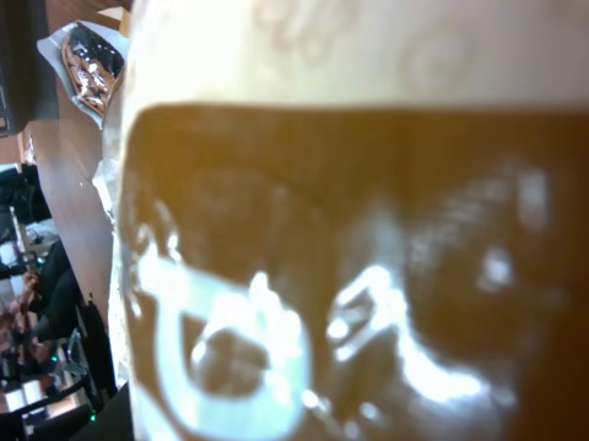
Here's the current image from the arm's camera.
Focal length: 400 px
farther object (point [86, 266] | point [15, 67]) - point [86, 266]
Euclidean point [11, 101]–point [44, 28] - 7.9 centimetres
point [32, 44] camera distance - 34.9 centimetres
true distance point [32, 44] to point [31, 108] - 6.5 centimetres
